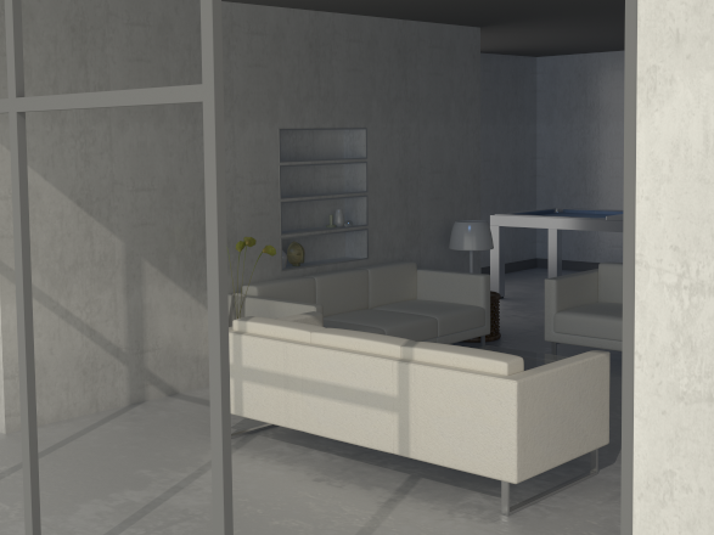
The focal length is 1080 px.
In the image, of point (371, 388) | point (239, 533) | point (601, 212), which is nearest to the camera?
point (239, 533)

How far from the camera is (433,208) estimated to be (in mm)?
8763

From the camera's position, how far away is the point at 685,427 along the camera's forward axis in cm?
218

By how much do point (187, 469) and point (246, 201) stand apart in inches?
94.0

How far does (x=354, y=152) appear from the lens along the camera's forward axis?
8.15m

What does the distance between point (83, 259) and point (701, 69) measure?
4705 millimetres

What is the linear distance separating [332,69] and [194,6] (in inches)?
53.4

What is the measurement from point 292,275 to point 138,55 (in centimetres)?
198

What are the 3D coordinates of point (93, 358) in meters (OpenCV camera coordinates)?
(-1.56, 0.54, 6.31)

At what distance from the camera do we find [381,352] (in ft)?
16.7

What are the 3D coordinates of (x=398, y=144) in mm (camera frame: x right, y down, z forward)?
(317, -955, 8362)

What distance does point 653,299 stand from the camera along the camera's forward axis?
2.19 meters

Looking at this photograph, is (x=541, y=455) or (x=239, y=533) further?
(x=541, y=455)

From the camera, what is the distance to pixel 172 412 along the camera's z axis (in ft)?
20.9

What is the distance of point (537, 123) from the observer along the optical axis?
1294cm

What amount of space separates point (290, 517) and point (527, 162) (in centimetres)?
883

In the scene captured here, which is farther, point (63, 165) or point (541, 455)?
point (63, 165)

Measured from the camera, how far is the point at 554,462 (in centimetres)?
482

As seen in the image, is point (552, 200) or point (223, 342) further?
point (552, 200)

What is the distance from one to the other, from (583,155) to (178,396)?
7.25 meters

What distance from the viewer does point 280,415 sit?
5.48 metres

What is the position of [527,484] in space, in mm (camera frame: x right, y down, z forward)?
(777, 996, 5083)

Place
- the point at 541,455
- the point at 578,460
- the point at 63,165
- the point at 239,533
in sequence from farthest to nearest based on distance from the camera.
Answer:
the point at 63,165, the point at 578,460, the point at 541,455, the point at 239,533
